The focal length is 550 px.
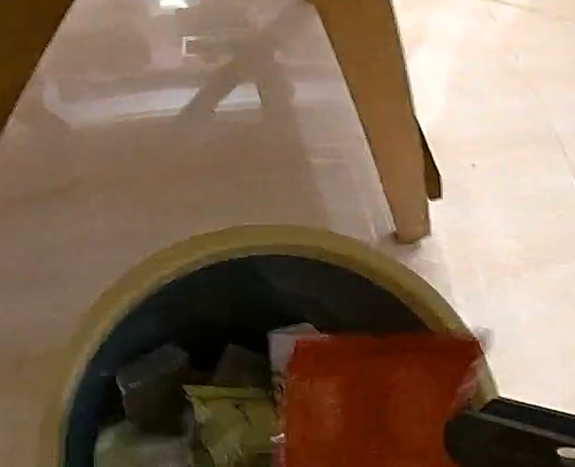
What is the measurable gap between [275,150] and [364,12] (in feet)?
1.16

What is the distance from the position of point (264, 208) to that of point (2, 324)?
0.927 ft

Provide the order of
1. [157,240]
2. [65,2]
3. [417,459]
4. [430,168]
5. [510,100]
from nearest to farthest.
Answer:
[417,459]
[65,2]
[430,168]
[157,240]
[510,100]

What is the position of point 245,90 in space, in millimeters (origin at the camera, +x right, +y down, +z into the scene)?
(-46, -169, 631)

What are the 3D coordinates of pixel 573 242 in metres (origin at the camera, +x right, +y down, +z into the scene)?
(0.378, -0.008, 0.662)

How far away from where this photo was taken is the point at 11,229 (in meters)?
0.49

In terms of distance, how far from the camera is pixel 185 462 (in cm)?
30.0

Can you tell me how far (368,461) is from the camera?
0.568ft

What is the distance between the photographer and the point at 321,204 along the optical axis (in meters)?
0.58

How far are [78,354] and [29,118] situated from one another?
417 millimetres

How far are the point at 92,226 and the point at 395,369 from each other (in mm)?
408

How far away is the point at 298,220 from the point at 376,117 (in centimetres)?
24.1

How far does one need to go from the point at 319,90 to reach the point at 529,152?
30.1 centimetres

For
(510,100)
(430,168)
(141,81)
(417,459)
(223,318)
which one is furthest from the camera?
(510,100)

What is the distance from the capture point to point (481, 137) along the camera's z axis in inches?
27.19

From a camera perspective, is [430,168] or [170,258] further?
[430,168]

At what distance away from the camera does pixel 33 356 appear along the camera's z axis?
1.475ft

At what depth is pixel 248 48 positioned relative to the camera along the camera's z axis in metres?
0.66

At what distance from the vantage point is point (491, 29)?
32.11 inches

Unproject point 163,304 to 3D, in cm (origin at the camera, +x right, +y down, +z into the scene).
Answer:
(-6.4, 3.7, 28.1)

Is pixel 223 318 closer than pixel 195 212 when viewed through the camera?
Yes

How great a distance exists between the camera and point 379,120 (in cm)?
34.3
